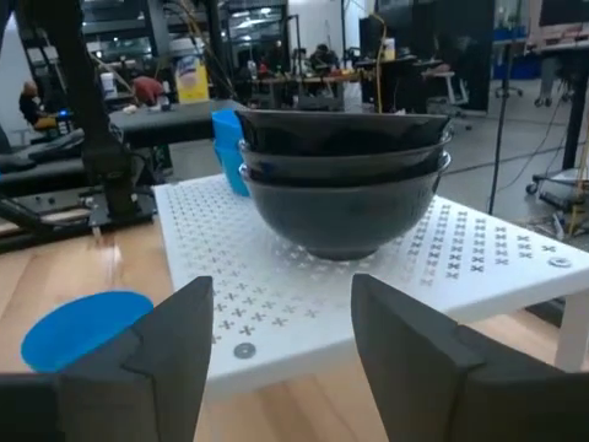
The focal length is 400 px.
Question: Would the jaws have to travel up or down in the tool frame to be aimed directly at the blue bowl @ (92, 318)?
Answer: Down.

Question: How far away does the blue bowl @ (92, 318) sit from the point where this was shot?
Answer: ~41.9cm.

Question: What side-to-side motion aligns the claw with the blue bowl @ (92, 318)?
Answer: 17.6cm left.

